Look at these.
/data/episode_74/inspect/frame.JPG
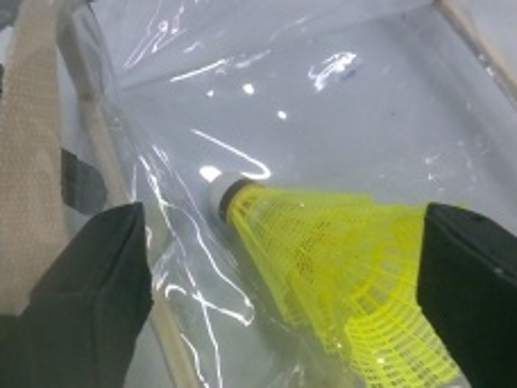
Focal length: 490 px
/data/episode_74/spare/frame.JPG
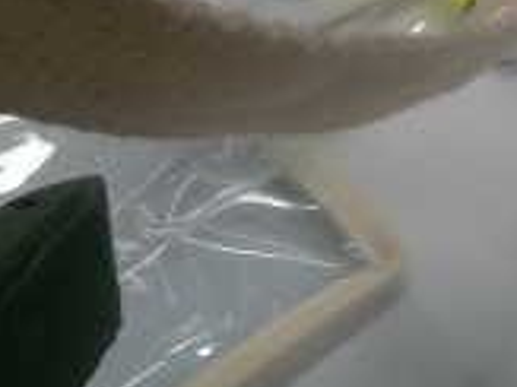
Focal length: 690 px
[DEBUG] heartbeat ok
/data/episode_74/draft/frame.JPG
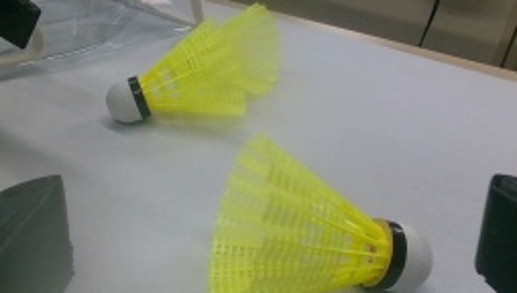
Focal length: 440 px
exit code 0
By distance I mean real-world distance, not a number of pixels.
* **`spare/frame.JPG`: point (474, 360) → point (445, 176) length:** 6.6 centimetres
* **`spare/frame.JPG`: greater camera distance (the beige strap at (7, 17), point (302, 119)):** Point (302, 119)
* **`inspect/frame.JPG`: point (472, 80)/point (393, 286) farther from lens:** Point (472, 80)
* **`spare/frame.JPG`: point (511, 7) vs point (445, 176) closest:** Point (511, 7)
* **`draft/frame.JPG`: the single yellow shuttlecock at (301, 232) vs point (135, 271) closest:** The single yellow shuttlecock at (301, 232)
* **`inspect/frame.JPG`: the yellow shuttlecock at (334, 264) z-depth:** 18.7 centimetres
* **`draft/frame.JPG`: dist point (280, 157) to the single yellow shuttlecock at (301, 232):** 2.5 centimetres
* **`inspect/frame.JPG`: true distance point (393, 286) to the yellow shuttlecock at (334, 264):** 2.3 centimetres
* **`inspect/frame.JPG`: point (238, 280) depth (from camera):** 24.5 centimetres
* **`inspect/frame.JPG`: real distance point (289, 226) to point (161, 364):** 9.1 centimetres
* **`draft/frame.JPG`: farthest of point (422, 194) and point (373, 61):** Point (373, 61)
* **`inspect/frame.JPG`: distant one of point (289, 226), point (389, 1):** Point (389, 1)
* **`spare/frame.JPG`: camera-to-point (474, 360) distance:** 16.6 centimetres
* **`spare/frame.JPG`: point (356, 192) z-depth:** 20.6 centimetres
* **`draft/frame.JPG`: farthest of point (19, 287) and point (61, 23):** Point (61, 23)
